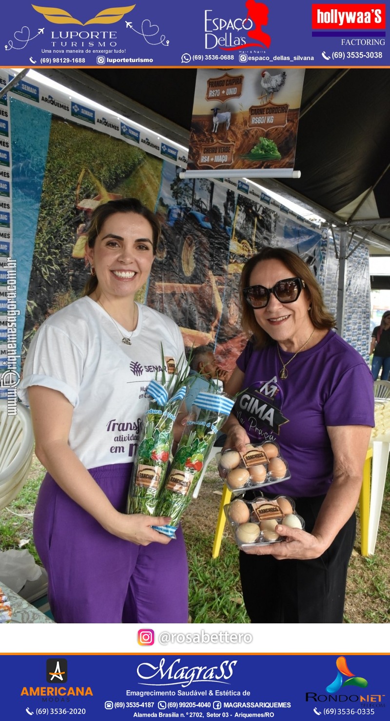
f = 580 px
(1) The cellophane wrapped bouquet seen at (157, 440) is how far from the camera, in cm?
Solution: 117.2 cm
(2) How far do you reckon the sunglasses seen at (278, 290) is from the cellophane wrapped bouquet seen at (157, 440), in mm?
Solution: 481 mm
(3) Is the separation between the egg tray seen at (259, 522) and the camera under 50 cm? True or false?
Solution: false
